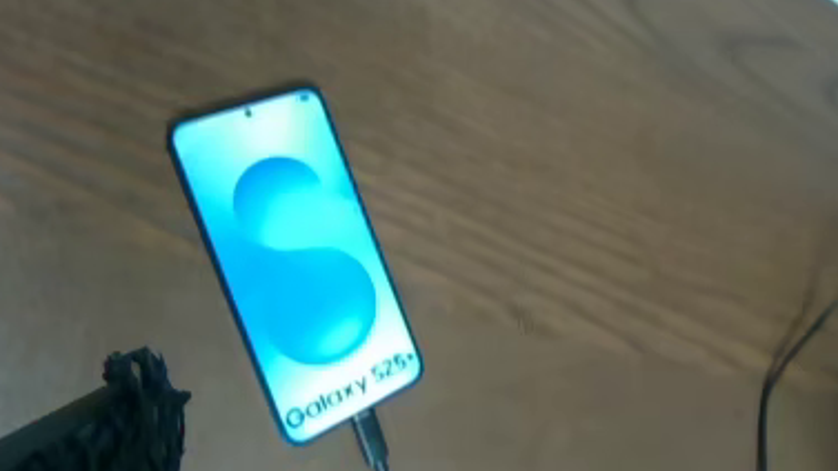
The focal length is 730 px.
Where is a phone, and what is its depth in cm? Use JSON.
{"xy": [258, 156], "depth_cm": 33.7}
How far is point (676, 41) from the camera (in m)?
0.53
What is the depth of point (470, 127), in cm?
41.6
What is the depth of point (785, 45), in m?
0.61
